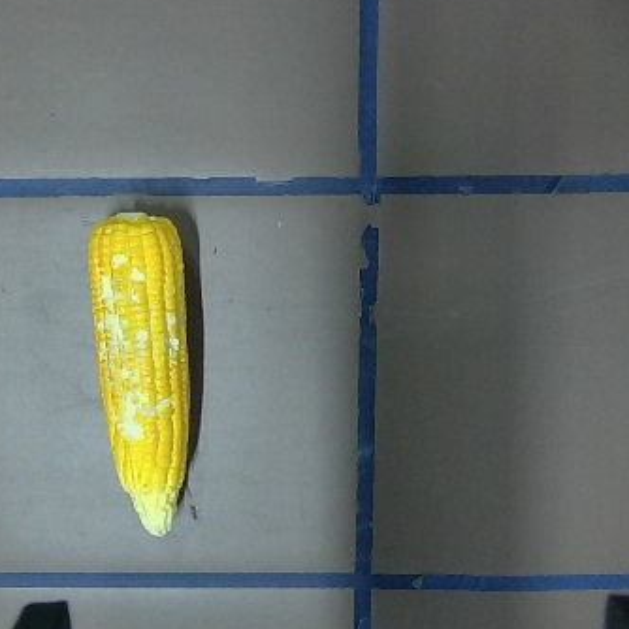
[INFO] width of the corn: 47 mm
[INFO] length estimate for the corn: 190 mm
